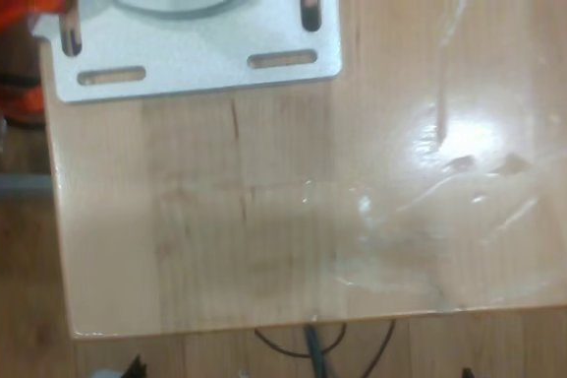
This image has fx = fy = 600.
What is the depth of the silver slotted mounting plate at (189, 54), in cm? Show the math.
True span ≈ 13.1 cm
Edge pixels: (52, 53), (339, 31)
Apparent span = √((339 - 52)² + (53 - 31)²) = 288 px
Distance from the camera = focal length · true span / apparent span = 600 · 13.1 / 288 = 27.3 cm
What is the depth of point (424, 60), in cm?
27.1
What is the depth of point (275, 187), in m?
0.28
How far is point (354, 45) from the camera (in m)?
0.27
